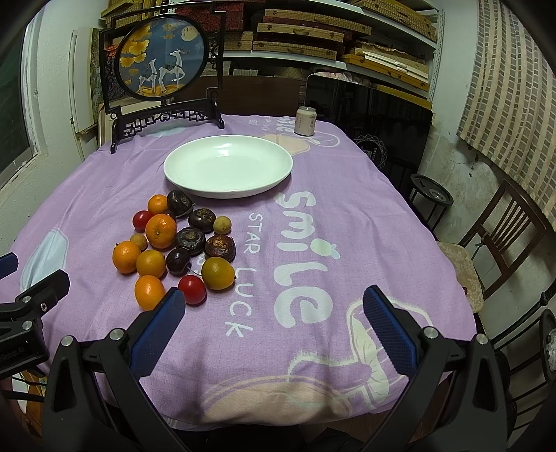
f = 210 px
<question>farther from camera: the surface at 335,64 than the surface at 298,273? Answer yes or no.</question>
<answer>Yes.</answer>
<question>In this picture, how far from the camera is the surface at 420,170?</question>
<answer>About 141.1 cm.</answer>
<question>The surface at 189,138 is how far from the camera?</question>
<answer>About 54.9 cm.</answer>
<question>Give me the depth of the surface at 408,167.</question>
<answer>About 136.9 cm.</answer>
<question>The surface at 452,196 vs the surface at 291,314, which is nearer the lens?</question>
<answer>The surface at 291,314.</answer>
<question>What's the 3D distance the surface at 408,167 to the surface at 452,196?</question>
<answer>About 42.5 cm.</answer>
